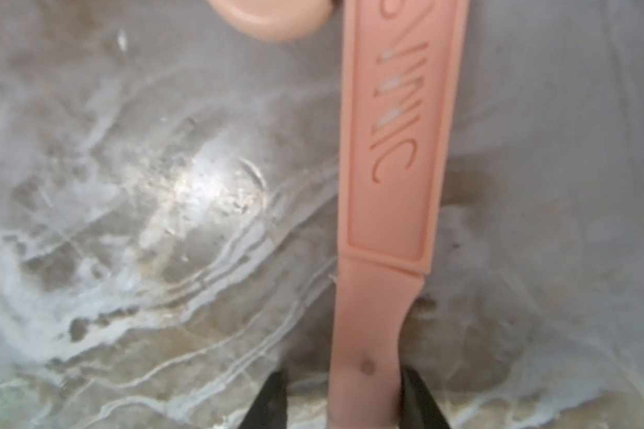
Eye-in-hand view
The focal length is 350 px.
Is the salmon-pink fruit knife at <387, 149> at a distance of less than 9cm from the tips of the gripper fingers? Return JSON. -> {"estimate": true}
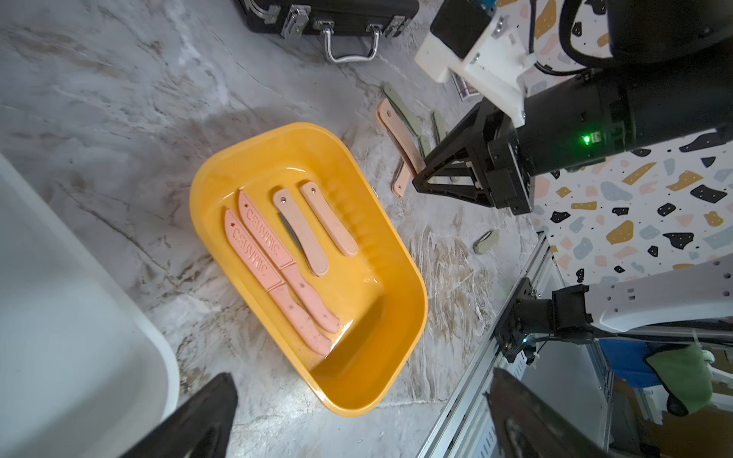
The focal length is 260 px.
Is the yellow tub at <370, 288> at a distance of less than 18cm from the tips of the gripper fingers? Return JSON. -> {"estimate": false}
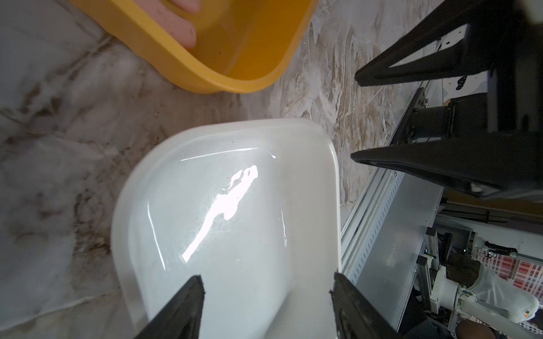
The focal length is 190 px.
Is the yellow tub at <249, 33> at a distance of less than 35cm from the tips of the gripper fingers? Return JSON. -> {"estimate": true}
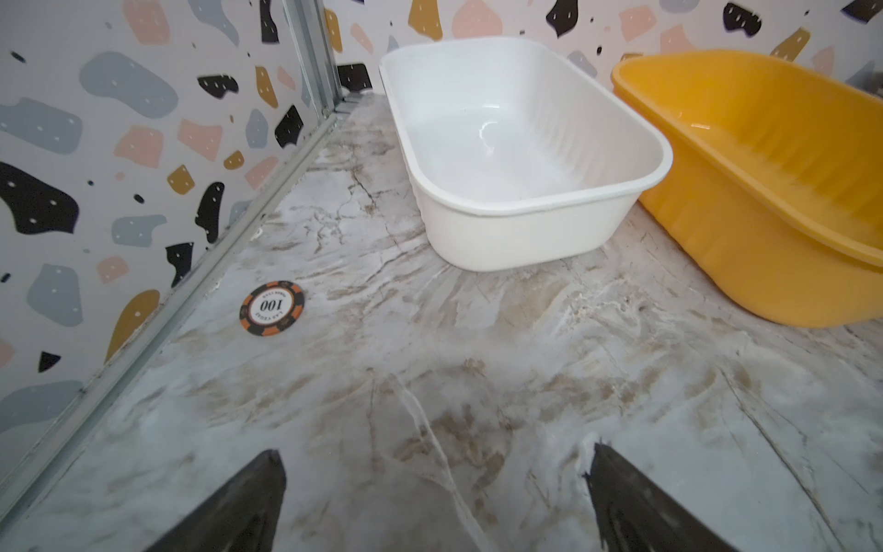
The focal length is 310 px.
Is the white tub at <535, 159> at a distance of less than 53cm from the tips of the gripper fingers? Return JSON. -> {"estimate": true}
